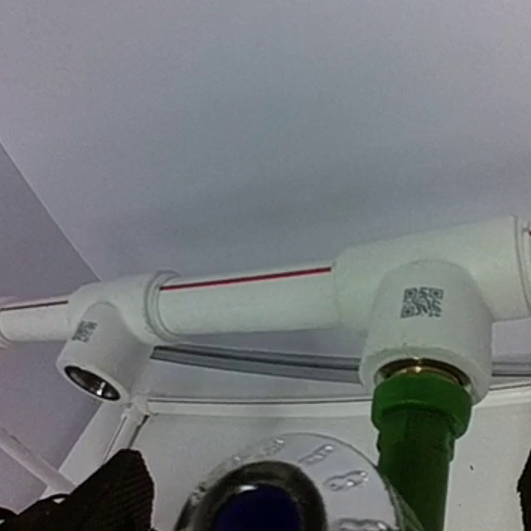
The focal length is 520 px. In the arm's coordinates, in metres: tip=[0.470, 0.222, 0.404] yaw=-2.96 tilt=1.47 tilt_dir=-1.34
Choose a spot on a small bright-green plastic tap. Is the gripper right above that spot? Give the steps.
Small bright-green plastic tap: at (421, 455)
Going straight down, the gripper lands at: (358, 485)
Offset right in the image ≈ 0.010 m
Offset up in the image ≈ 0.016 m
Image right, in the arm's axes = (cos(yaw), sin(yaw)) = (cos(-2.96), sin(-2.96)) = (-0.984, -0.181)
Image up, in the arm's axes = (-sin(yaw), cos(yaw)) = (0.181, -0.984)
Move = offset right · image right + offset up · image up = 0.010 · (-0.984, -0.181) + 0.016 · (0.181, -0.984) = (-0.007, -0.018) m
Target = tip + move = (0.470, 0.222) + (-0.007, -0.018) = (0.463, 0.204) m
Length of the move = √((-0.007)² + (-0.018)²) = 0.019 m
Lined up (within 0.02 m)? 0.019 < 0.02, so yes
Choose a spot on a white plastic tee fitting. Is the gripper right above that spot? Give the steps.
White plastic tee fitting: at (431, 290)
Going straight down, the gripper lands at: (358, 485)
Offset right in the image ≈ 0.022 m
Offset up in the image ≈ 0.058 m
Image right, in the arm's axes = (cos(yaw), sin(yaw)) = (cos(-2.96), sin(-2.96)) = (-0.984, -0.181)
Image up, in the arm's axes = (-sin(yaw), cos(yaw)) = (0.181, -0.984)
Move = offset right · image right + offset up · image up = 0.022 · (-0.984, -0.181) + 0.058 · (0.181, -0.984) = (-0.011, -0.061) m
Target = tip + move = (0.470, 0.222) + (-0.011, -0.061) = (0.459, 0.161) m
Length of the move = √((-0.011)² + (-0.061)²) = 0.062 m
Lined up (within 0.02 m)? 0.062 ≥ 0.02, so no
